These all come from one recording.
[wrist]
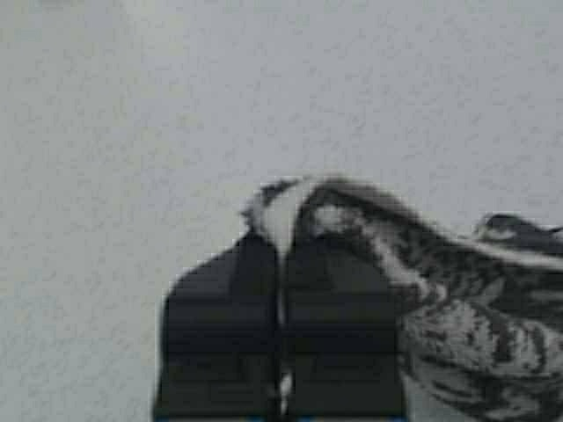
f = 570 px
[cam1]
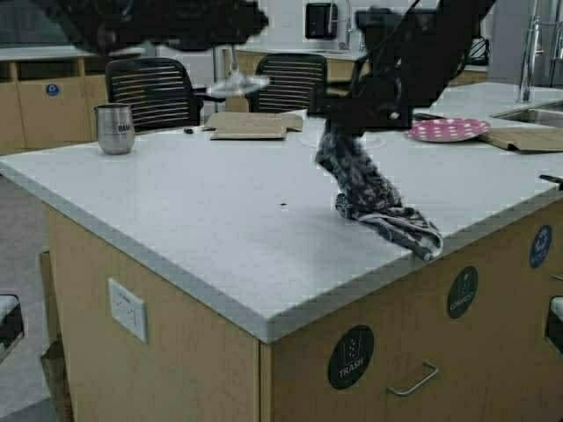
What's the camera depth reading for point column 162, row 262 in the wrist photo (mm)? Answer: Maybe 342 mm.
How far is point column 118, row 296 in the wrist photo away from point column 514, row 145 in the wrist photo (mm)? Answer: roughly 256 mm
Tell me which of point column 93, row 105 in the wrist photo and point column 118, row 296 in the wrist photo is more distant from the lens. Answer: I'd go with point column 93, row 105 in the wrist photo.
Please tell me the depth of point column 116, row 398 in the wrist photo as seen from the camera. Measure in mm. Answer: Depth: 290 mm.
